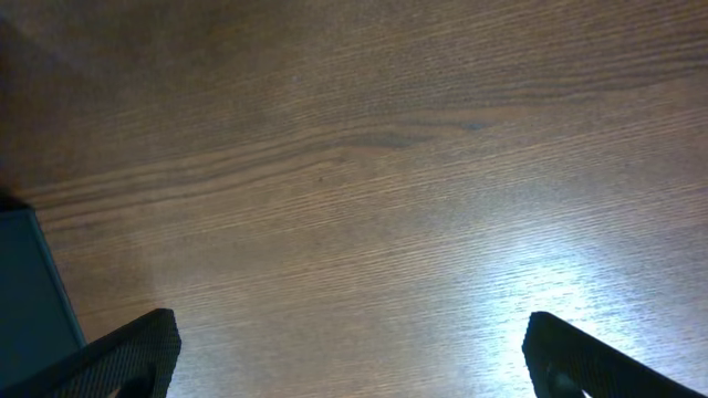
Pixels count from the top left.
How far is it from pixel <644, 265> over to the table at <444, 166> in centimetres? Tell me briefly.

Estimated: 16.1 cm.

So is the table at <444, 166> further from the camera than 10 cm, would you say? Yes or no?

yes

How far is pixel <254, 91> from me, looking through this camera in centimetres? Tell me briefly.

It's about 24.9 cm away.

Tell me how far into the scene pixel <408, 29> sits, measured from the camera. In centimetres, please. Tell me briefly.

23.8 cm, roughly.

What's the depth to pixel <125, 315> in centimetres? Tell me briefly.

Depth: 28.0 cm.

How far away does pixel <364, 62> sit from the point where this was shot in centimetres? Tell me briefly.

Looks like 24.3 cm.

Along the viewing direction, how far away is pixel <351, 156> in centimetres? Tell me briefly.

I'd say 25.2 cm.

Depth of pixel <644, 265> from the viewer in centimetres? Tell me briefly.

It's roughly 25.3 cm from the lens.

